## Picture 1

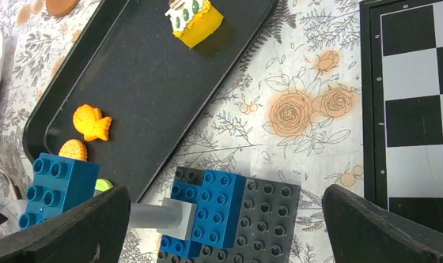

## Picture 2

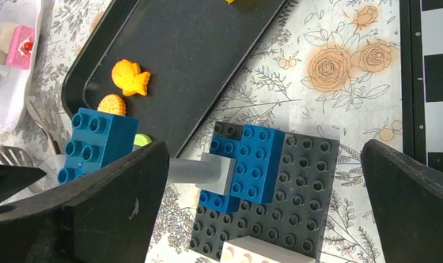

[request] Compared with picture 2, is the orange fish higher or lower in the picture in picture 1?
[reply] lower
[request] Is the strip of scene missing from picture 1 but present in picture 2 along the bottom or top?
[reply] bottom
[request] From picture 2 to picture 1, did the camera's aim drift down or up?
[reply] up
